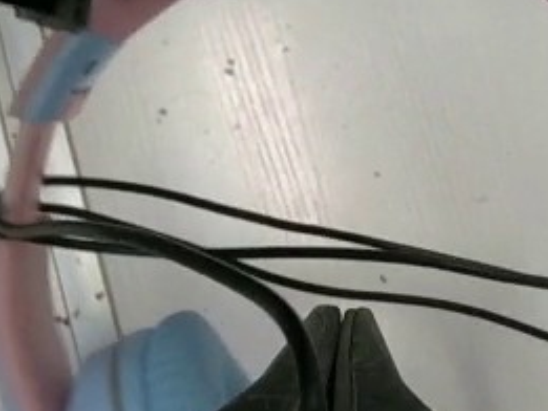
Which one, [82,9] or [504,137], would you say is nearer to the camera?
[82,9]

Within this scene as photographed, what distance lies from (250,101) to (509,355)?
0.582 feet

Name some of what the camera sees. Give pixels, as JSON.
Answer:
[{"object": "cord", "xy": [423, 258]}]

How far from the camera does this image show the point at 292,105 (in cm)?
41.5

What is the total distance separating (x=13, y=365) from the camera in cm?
19.4

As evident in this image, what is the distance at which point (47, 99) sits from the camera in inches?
7.01

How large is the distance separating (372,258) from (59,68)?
24.0cm

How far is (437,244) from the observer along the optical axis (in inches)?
15.64

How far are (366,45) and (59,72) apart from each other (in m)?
0.270

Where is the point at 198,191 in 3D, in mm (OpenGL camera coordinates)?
(-35, 6, -404)

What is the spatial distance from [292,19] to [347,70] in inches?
1.53

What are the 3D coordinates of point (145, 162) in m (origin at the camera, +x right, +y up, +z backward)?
(-0.061, 0.021, -0.408)

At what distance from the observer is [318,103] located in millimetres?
415

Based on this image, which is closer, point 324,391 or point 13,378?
point 324,391

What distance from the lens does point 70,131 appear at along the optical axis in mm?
413

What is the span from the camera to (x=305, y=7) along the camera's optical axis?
1.406ft

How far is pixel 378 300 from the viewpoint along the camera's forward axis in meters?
0.390

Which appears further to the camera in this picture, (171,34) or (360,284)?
(171,34)
